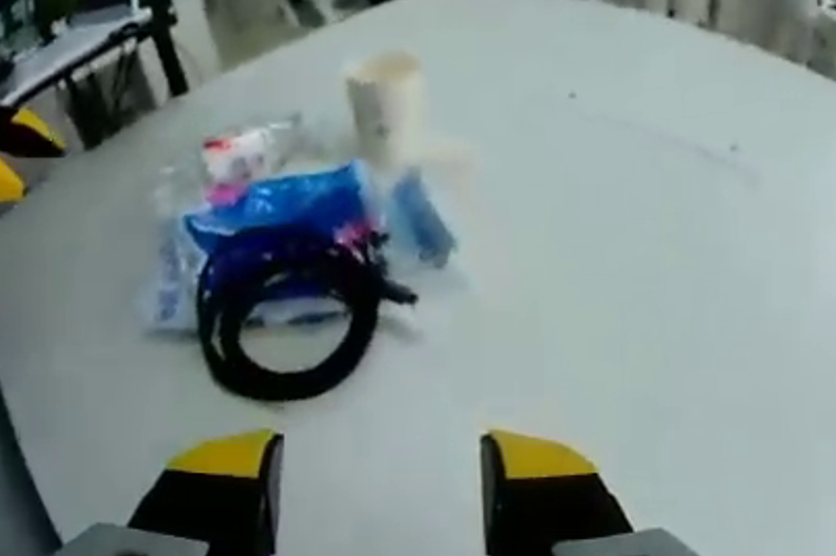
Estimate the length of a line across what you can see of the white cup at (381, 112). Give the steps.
True size ≈ 5.8 cm
Opposite edges: (354, 117), (424, 105)
Size in the image = sqrt((424 - 354)^2 + (117 - 105)^2) = 71 px
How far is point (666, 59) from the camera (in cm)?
52.6
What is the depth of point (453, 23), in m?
0.701
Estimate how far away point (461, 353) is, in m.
0.231
